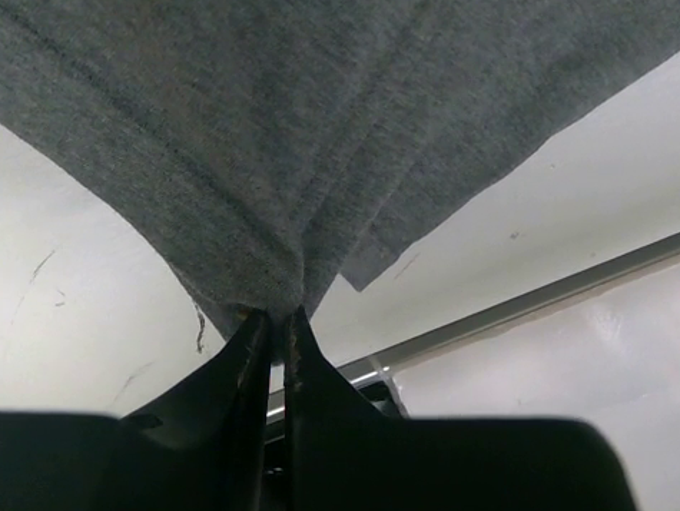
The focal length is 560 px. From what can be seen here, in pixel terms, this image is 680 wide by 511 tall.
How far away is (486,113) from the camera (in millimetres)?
180

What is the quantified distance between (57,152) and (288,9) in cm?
7.1

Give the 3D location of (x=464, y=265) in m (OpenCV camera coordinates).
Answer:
(0.054, 0.004, 0.252)

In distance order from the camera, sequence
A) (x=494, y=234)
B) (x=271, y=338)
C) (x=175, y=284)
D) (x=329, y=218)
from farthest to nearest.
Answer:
(x=494, y=234), (x=175, y=284), (x=329, y=218), (x=271, y=338)

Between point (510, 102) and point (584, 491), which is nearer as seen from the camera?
point (584, 491)

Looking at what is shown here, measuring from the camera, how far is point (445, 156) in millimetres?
186

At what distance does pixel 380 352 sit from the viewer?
28.2 cm

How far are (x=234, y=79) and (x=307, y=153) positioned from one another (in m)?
0.030

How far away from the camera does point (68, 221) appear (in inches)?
7.10

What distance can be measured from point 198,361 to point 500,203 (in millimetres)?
147

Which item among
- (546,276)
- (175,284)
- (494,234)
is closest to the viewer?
(175,284)

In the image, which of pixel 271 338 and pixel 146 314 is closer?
pixel 271 338

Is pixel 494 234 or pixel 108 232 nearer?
pixel 108 232

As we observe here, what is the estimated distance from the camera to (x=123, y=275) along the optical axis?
20.3 cm

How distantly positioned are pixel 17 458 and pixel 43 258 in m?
0.178

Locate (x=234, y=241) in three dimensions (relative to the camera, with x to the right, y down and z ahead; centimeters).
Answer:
(-3.0, -0.4, 15.9)

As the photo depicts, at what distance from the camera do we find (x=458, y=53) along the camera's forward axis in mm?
163

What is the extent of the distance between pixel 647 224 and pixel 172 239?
218 millimetres

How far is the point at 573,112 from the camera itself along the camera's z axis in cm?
19.5

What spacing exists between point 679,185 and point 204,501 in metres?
0.262

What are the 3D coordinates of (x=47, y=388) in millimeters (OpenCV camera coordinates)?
(-128, 58, 237)

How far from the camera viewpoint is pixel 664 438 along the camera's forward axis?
1.517ft

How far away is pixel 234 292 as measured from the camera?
0.164 metres
